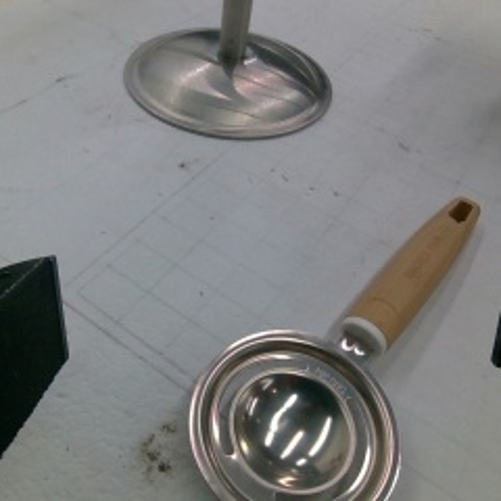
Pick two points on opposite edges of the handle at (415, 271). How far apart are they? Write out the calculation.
True size: about 2.1 cm
Edges: (396, 257), (434, 286)
Size in the image = sqrt((434 - 396)^2 + (286 - 257)^2) = 48 px
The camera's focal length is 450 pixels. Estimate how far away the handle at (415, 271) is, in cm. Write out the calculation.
Depth = focal length * true size / size in the image = 450 * 2.1 / 48 = 19.7 cm
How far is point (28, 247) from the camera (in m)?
0.210
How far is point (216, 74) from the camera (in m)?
0.319
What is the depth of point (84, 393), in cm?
16.9
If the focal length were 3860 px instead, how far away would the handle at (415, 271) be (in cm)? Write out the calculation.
Depth = focal length * true size / size in the image = 3860 * 2.1 / 48 = 168.9 cm
